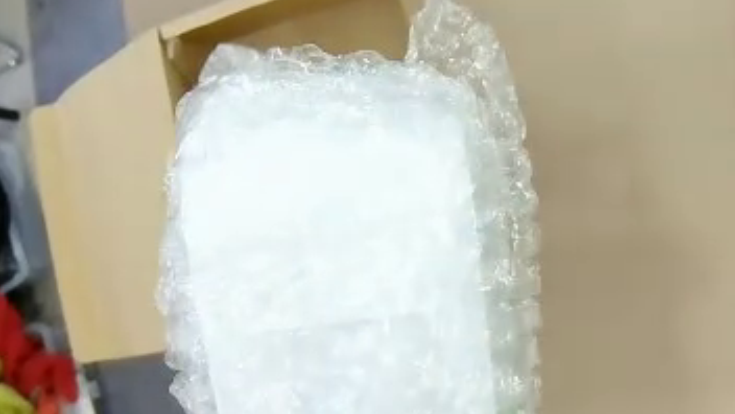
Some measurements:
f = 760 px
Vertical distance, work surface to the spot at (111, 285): 0.060 meters
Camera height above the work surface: 0.574 meters
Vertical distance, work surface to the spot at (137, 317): 0.072 meters
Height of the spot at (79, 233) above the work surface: 0.041 meters
